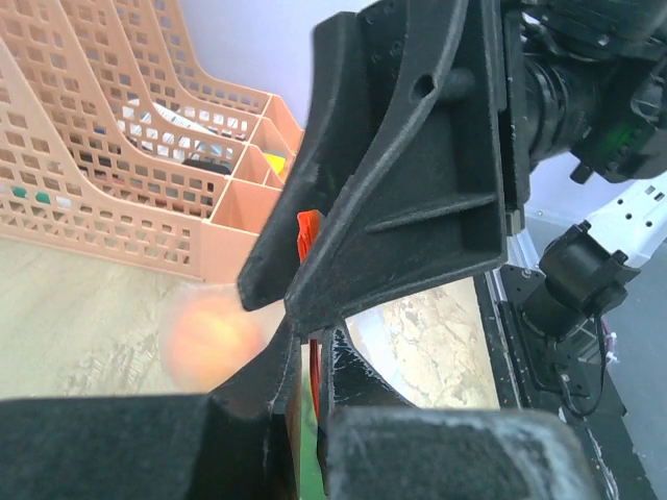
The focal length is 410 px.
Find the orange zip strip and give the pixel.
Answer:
(309, 234)

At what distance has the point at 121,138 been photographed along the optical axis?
1.412 ft

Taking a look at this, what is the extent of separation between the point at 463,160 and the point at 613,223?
1.223ft

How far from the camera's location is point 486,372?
465mm

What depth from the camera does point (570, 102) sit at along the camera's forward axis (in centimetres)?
15.7

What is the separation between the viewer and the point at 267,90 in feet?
2.14

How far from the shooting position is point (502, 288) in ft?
1.86

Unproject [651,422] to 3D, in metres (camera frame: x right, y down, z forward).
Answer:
(0.359, 0.194, 0.460)

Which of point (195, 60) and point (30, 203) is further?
point (195, 60)

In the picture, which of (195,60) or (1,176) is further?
(195,60)

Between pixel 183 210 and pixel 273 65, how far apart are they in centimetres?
28.8

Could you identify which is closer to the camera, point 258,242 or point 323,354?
point 323,354

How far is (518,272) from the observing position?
0.59 meters

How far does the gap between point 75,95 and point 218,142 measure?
0.16 meters

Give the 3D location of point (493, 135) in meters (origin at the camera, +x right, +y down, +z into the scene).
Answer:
(0.048, -0.037, 0.126)

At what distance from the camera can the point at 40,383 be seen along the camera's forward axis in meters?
0.34

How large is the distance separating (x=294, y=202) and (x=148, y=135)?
1.486ft

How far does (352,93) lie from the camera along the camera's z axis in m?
0.16
